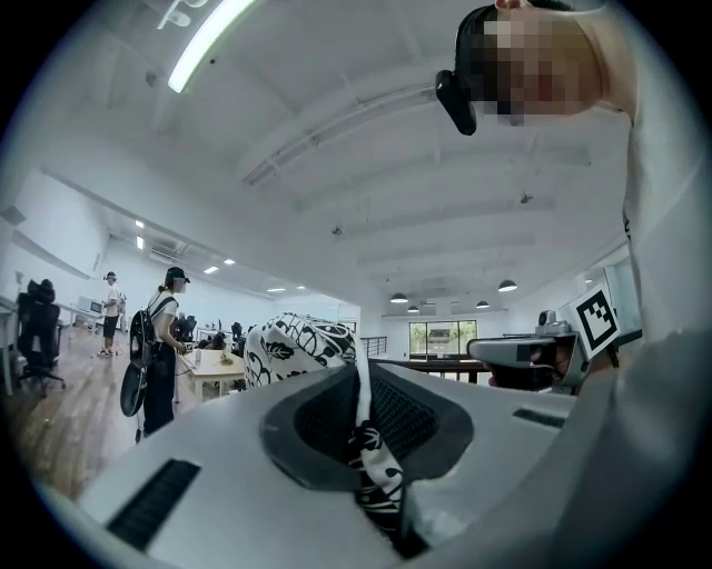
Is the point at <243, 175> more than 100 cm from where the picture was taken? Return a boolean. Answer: true
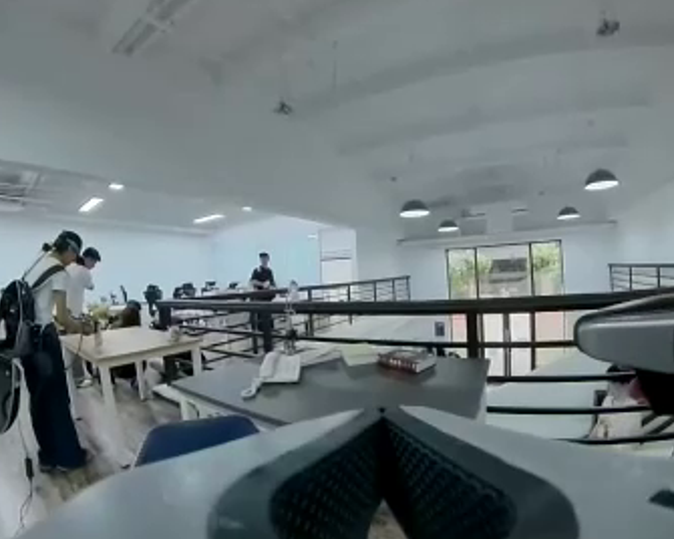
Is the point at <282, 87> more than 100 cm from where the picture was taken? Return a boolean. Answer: true
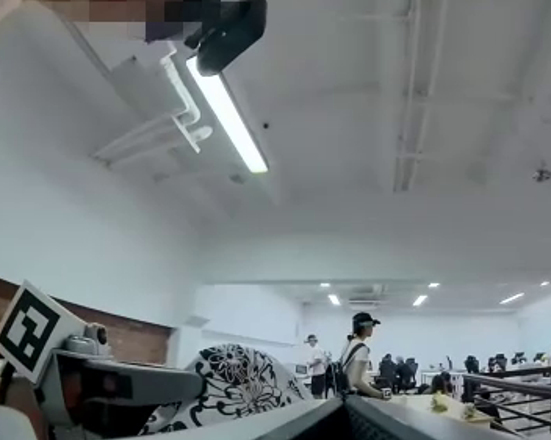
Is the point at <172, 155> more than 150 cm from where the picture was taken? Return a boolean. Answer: true
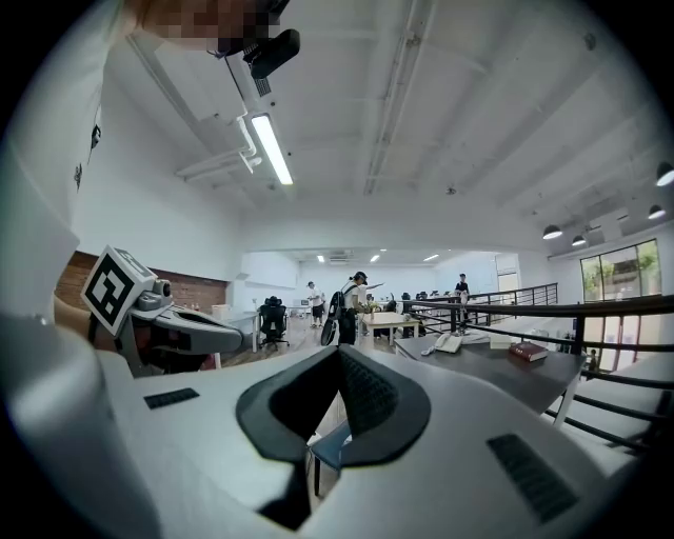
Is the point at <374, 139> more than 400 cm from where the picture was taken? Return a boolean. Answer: false
